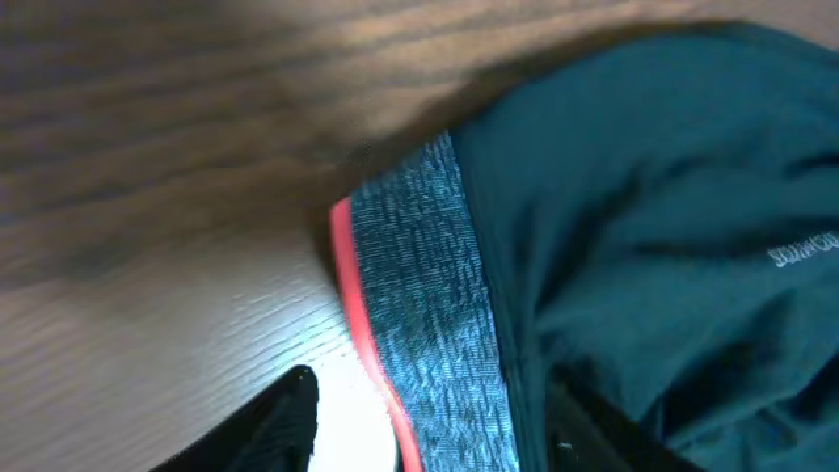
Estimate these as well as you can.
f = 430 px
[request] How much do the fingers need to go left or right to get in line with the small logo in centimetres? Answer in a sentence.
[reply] To be in line with the small logo, the fingertips should slide 16.3 cm to the right.
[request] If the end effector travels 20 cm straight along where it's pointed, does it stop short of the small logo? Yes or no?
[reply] No.
